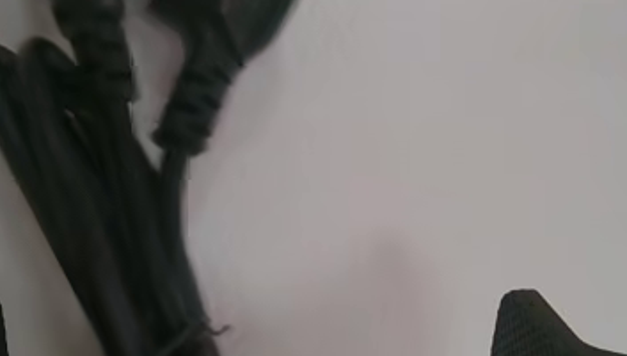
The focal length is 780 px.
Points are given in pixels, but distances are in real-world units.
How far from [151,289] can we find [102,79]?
45 millimetres

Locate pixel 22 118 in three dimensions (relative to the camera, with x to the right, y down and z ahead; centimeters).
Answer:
(-6.2, -1.3, 16.0)

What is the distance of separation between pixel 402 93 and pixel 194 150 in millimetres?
72

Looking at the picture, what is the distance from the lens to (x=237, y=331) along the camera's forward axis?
18.5 centimetres

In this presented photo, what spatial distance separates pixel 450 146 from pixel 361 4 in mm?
46

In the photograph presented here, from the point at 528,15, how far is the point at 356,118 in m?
0.070

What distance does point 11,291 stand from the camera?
16.3 cm

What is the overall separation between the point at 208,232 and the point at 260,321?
1.00 inches

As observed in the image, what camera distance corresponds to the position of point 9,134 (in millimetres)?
158

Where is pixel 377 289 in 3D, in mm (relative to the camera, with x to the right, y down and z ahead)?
(16, 30, 207)

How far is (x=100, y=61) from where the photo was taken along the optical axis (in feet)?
0.530

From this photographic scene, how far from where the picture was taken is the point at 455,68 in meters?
0.233

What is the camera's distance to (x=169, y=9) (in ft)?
0.593

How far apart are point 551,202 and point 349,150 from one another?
0.224 ft

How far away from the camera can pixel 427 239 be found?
21.7cm

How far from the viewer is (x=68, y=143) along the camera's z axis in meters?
0.159

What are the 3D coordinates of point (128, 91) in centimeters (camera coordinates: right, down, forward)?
(-4.0, -1.8, 16.5)

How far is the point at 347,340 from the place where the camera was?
0.654 ft
